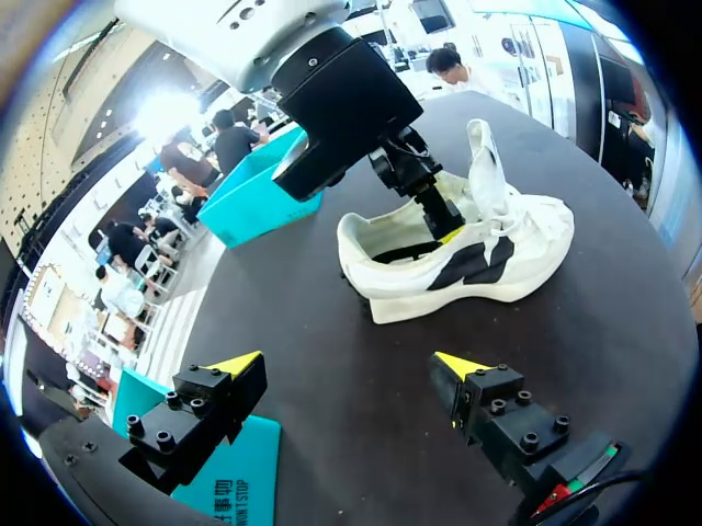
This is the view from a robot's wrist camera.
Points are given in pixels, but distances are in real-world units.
1. Find the distance between the point at (182, 339) and the point at (452, 243).
2648 mm.
2. How far is the point at (270, 295) from where the picture was taken?
390 mm.
3. Farther one, the point at (230, 139) or the point at (452, 243)?
The point at (230, 139).
4. Tell me if the point at (408, 351) is nearer to the camera than 110 mm.
No.
